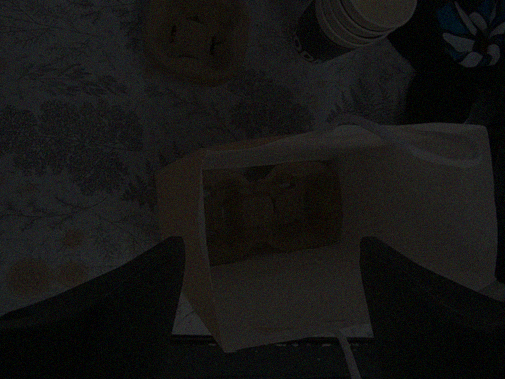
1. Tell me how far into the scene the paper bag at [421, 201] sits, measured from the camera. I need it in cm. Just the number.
34.0
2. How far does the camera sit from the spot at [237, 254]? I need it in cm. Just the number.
43.5
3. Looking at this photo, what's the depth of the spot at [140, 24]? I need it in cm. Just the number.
45.3
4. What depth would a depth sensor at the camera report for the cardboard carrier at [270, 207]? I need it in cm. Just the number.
44.8
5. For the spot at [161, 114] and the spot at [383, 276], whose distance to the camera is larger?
spot at [161, 114]
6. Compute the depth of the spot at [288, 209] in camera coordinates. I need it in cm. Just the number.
46.9
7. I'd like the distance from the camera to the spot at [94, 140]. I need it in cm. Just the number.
43.5
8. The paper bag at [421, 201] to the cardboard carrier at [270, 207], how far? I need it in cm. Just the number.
17.2
